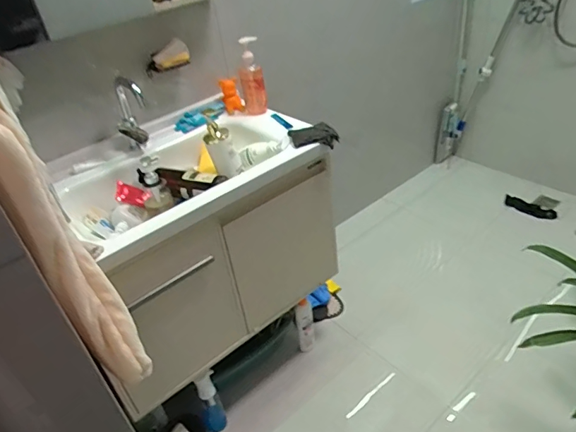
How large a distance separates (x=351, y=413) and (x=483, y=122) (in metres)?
1.695

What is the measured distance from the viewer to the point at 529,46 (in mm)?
2049

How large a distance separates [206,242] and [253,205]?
0.164 m

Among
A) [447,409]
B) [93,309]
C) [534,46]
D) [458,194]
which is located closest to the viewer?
[93,309]

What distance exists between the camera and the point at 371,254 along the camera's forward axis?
81.78 inches

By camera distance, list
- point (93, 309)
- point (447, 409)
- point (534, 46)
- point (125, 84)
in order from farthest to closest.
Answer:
1. point (534, 46)
2. point (447, 409)
3. point (125, 84)
4. point (93, 309)

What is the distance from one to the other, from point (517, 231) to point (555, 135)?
0.570 metres

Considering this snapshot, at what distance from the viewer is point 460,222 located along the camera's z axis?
2180 mm

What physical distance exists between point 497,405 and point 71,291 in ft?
4.167

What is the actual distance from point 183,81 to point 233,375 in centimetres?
101.0

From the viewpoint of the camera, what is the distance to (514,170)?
2429 mm

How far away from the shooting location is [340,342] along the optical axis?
167.8 centimetres

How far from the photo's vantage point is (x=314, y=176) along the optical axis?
1.289 m

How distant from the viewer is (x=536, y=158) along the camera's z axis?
2.345 metres

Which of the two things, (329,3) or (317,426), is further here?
(329,3)

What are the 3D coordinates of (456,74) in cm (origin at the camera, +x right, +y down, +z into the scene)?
(89.3, -75.1, 239.1)

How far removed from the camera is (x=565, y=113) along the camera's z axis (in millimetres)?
2149

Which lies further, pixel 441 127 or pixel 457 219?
pixel 441 127

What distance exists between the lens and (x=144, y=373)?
0.829 metres

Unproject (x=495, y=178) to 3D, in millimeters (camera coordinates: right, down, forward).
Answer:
(1123, -204, 2436)

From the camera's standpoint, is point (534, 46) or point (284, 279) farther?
point (534, 46)

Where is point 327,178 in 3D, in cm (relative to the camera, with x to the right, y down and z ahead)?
(11.5, -11.1, 132.1)

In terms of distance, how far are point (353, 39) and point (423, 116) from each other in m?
0.645
